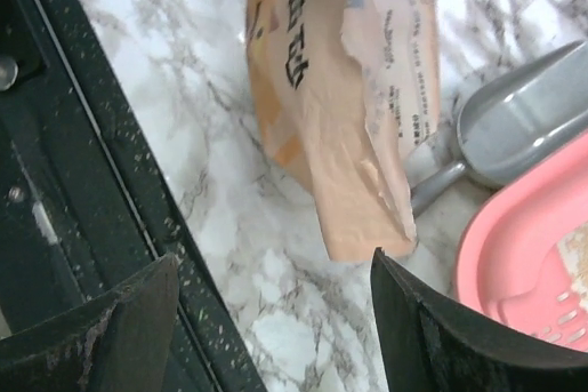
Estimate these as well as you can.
| fingers to the scoop located at (528, 114) forward along the gripper's pointing direction | 207 millimeters |
| lateral correction for the scoop located at (528, 114) | Right |
